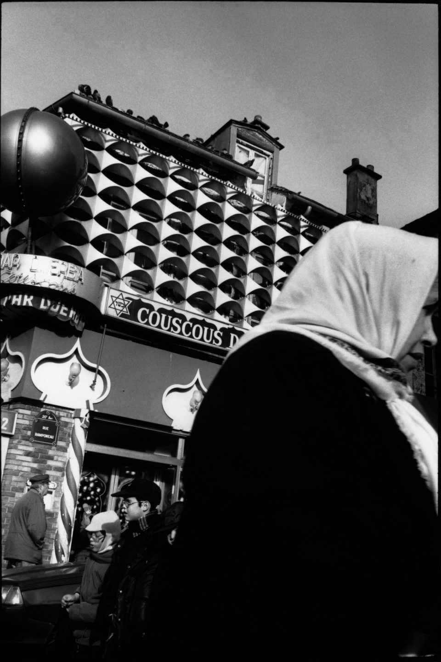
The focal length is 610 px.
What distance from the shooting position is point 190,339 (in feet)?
35.0

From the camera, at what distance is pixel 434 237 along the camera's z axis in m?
1.54

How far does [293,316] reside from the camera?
1490 millimetres

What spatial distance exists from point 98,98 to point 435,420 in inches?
421

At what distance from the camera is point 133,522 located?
516cm

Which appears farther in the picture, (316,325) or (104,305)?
(104,305)

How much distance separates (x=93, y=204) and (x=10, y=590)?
6715 millimetres

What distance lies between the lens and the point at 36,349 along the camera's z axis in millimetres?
9391

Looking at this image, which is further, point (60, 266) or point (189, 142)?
point (189, 142)

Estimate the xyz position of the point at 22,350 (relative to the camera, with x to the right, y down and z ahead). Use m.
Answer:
(-3.07, 0.30, 9.52)

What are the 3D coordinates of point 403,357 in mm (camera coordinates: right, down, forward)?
(461, 67, 1547)

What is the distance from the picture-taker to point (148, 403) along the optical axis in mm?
10297

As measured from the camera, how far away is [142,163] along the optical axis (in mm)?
11258

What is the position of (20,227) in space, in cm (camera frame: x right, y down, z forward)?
(-328, -169, 1005)

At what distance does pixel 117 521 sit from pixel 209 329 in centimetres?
563

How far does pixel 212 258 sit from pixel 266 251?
140cm

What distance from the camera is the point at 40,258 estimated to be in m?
8.87

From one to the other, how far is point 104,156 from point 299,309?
997cm

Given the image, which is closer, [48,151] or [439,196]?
[439,196]

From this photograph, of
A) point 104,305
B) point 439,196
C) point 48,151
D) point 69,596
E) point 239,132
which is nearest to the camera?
point 439,196

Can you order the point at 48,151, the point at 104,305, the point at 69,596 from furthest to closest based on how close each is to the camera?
1. the point at 104,305
2. the point at 48,151
3. the point at 69,596

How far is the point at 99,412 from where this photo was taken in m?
9.77

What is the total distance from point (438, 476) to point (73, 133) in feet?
26.6
